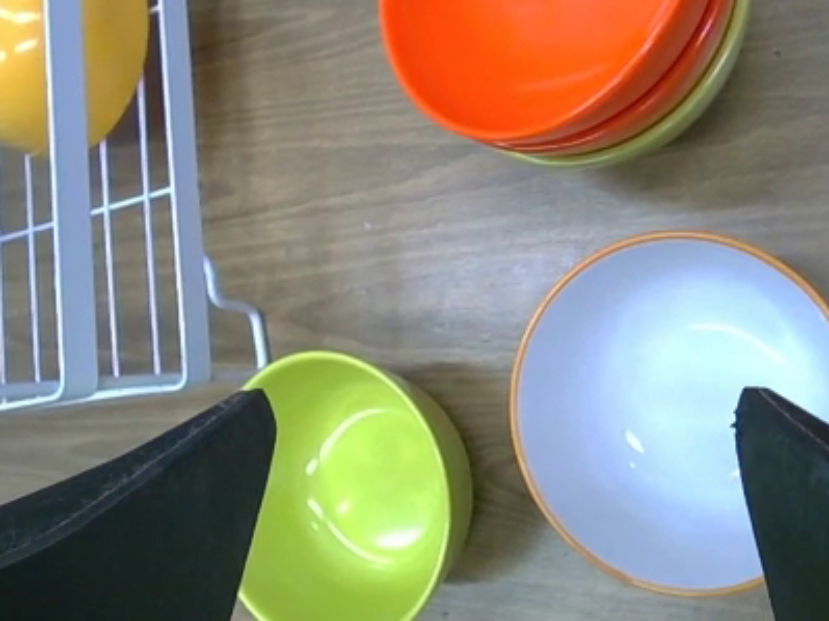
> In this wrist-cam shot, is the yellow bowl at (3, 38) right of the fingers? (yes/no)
no
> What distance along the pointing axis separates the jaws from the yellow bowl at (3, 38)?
roughly 218 mm
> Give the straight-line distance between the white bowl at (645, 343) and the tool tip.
roughly 155 mm
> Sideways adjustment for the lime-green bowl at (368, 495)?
left 64 mm
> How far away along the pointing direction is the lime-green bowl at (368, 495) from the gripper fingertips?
roughly 82 mm
